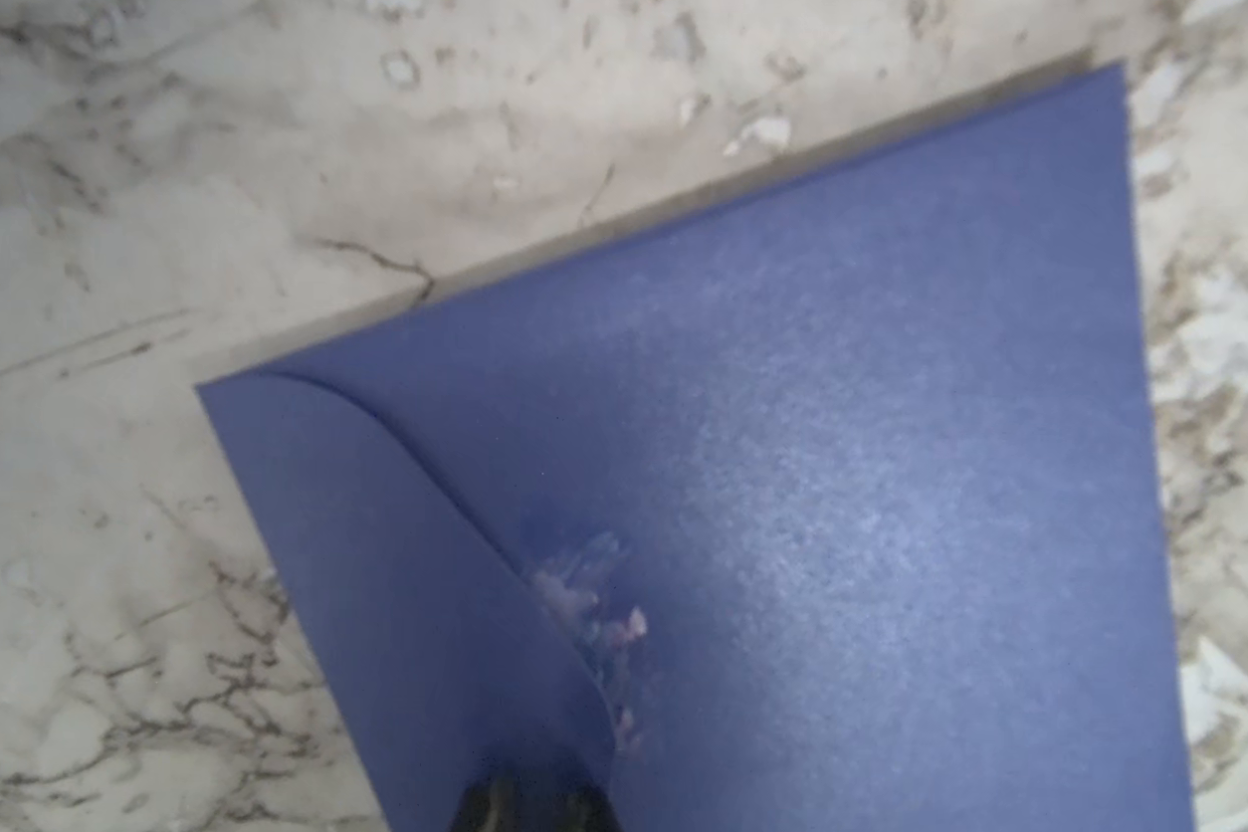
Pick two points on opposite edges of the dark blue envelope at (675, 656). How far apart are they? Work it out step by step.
Real size ≈ 11.3 cm
Opposite edges: (365, 766), (1158, 486)
Size in pixels = √((1158 - 365)² + (766 - 486)²) = 841 px
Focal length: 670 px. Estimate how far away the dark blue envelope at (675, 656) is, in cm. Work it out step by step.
Depth = focal length · real size / size in pixels = 670 · 11.3 / 841 = 9.0 cm
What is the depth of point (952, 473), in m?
0.088
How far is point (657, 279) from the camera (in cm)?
8.3
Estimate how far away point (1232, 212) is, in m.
0.079
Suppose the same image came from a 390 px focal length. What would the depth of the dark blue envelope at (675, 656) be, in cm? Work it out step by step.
Depth = focal length · real size / size in pixels = 390 · 11.3 / 841 = 5.2 cm
